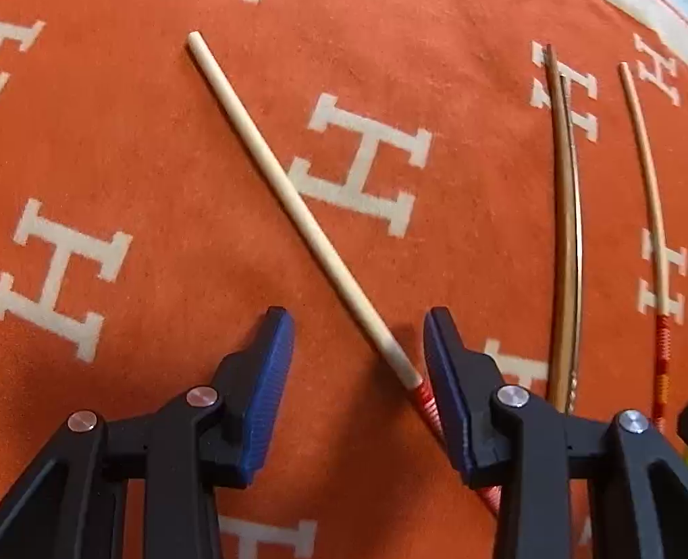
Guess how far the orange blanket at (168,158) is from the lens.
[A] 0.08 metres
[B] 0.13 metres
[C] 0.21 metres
[B]
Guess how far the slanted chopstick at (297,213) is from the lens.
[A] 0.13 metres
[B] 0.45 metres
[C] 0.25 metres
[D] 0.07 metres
[A]
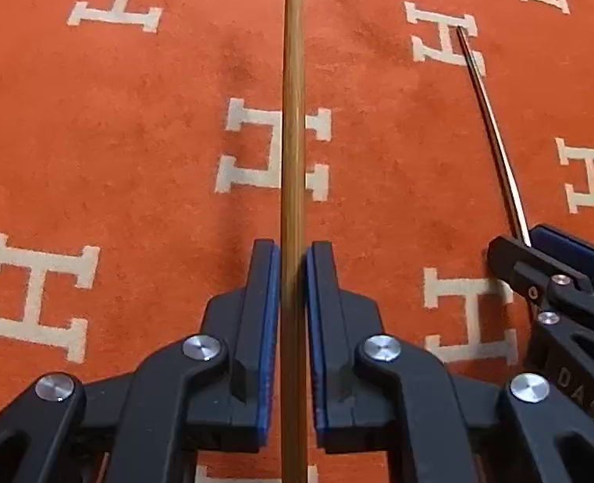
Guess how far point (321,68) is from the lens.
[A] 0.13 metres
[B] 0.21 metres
[B]
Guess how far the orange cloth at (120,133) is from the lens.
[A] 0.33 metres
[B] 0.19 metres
[B]
